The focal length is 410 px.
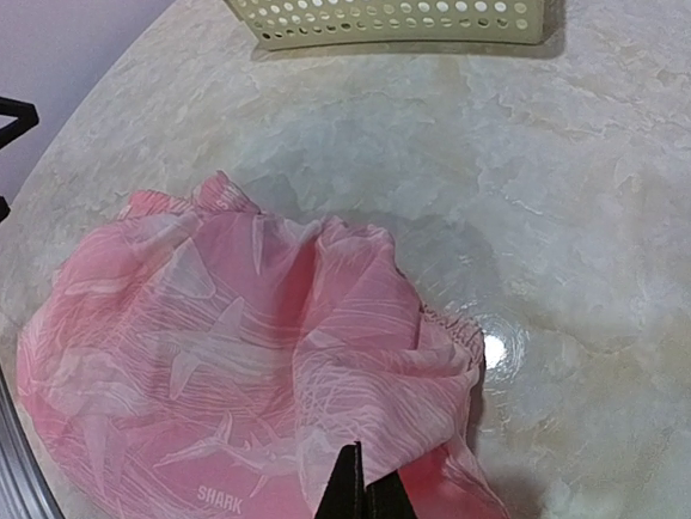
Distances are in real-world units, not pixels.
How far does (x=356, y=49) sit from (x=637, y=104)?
0.778 feet

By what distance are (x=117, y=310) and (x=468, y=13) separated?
0.304 metres

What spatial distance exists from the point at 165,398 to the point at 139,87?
1.456 ft

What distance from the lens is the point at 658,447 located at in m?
0.146

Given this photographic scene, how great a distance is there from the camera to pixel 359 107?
300 millimetres

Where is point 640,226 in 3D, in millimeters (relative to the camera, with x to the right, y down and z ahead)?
(169, -18, 191)

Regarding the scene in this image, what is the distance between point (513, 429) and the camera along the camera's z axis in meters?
0.180

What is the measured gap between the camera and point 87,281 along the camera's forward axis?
180 mm

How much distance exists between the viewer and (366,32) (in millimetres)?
315

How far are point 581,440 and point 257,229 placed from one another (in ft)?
0.623

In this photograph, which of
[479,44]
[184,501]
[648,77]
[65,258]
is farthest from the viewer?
[65,258]

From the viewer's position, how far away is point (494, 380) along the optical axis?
0.633ft

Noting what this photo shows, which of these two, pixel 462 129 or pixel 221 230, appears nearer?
pixel 221 230

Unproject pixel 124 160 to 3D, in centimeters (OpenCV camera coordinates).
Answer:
(-24.4, -10.7, 39.6)

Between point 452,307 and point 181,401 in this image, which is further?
point 452,307

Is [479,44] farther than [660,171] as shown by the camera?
Yes

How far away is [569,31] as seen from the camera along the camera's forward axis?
10.29 inches

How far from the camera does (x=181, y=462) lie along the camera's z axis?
0.185 metres

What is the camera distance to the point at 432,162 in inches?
10.13

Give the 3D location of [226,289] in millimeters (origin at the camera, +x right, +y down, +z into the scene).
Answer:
(-55, 14, 182)

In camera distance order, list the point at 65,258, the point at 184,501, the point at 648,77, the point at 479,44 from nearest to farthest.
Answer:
the point at 184,501 → the point at 648,77 → the point at 479,44 → the point at 65,258

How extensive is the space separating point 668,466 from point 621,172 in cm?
17.2

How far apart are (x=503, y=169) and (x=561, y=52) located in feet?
0.413
